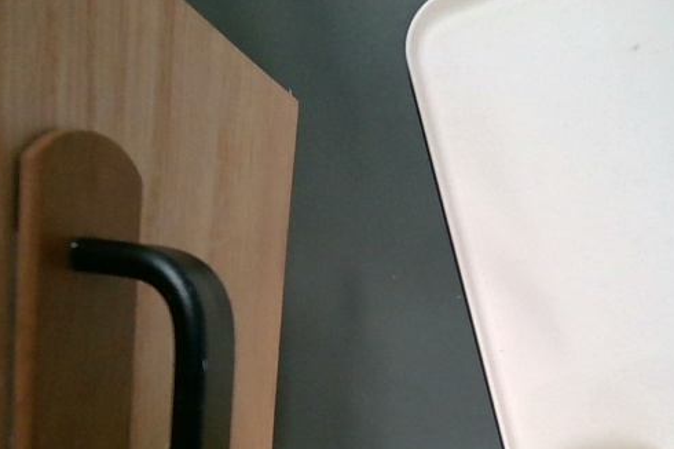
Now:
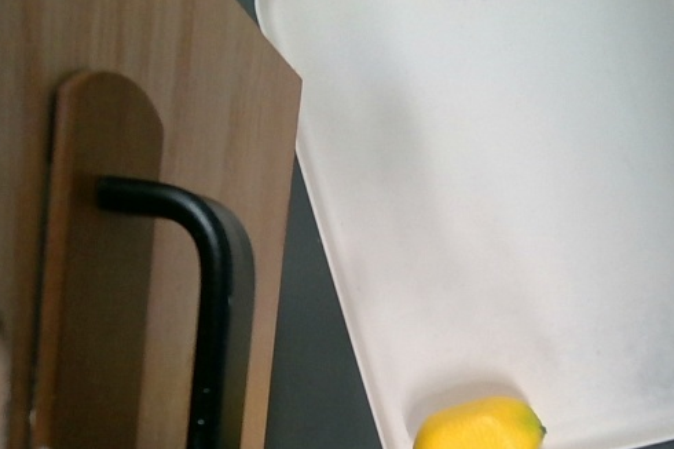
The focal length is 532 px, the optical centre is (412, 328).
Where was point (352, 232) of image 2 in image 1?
[497, 291]
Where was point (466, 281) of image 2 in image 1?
[620, 350]
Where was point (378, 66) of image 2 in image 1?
[535, 118]
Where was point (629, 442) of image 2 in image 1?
out of view
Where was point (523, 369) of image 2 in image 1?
out of view
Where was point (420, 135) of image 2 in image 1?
[577, 194]
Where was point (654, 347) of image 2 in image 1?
out of view
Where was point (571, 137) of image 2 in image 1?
out of view
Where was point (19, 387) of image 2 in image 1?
on the gripper
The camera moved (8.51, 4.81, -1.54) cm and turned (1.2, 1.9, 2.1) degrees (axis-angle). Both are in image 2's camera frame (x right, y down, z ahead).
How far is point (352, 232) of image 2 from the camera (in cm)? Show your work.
Same point in image 1: (497, 291)
Lens distortion: small
Without the rotation = (497, 291) rotated by (-1.2, -1.9, -2.1) degrees = (478, 300)
Shift in x = 478 - 352 = 126 px
Pixels from centre = 478 - 412 = 66 px
Depth = (focal length · move right - pixels from centre · move ahead) / shift = (532 · 8.51 - 66 · (-1.54)) / 126 = (4527.32 - (-101.64)) / 126 = 4628.96 / 126 = 36.7 cm
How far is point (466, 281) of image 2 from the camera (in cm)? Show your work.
Same point in image 1: (620, 350)
Lens distortion: small
Without the rotation = (620, 350) rotated by (-1.2, -1.9, -2.1) degrees = (601, 354)
Shift in x = 601 - 466 = 135 px
Pixels from centre = 601 - 412 = 189 px
Depth = (focal length · move right - pixels from centre · move ahead) / shift = (532 · 8.51 - 189 · (-1.54)) / 135 = (4527.32 - (-291.06)) / 135 = 4818.38 / 135 = 35.7 cm
